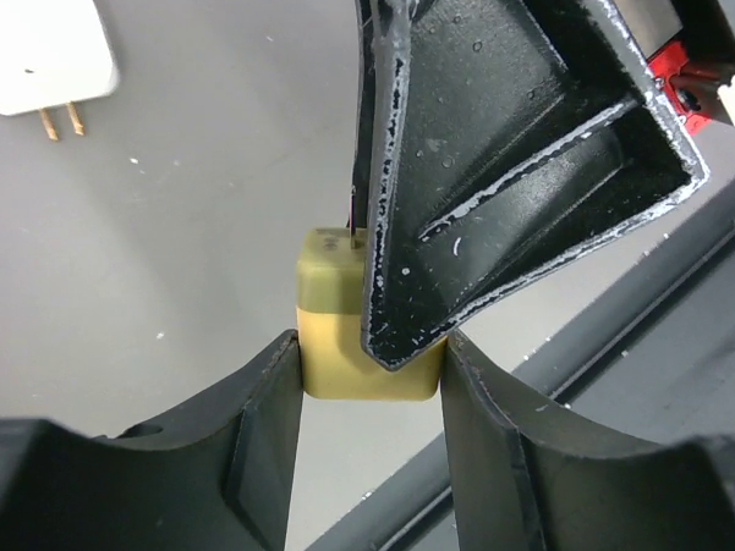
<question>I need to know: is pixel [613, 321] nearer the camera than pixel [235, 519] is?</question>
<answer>no</answer>
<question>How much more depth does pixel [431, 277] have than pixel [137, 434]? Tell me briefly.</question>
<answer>Looks like 36mm.</answer>
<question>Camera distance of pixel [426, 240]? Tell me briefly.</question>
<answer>Estimated at 104mm.</answer>
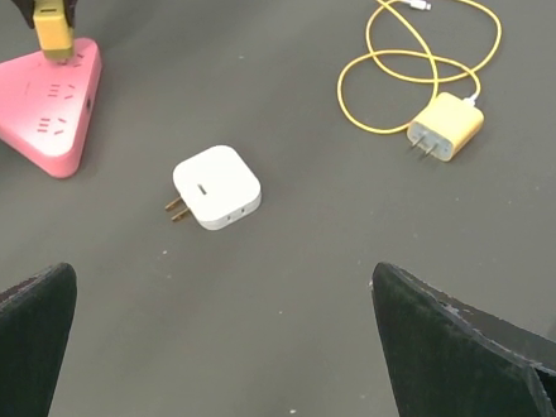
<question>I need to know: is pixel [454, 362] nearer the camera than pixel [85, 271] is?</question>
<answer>yes</answer>
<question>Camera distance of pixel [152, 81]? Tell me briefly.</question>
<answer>Estimated at 480mm.</answer>
